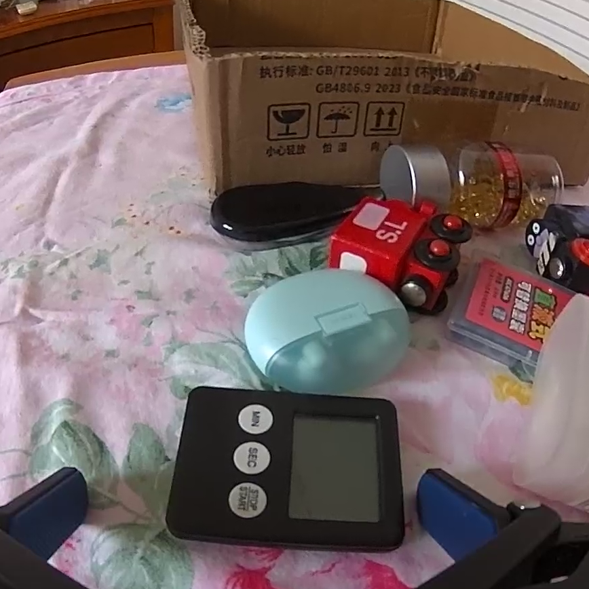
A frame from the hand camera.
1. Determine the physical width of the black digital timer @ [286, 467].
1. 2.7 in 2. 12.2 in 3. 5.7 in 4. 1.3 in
1
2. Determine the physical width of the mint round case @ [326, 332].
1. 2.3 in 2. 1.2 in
1
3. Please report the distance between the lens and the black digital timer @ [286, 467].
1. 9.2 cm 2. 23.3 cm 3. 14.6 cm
3
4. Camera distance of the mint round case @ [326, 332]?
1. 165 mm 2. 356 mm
1
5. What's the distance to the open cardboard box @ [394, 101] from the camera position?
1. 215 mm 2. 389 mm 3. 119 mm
1
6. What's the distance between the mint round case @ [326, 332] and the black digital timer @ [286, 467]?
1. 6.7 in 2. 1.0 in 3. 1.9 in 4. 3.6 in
3
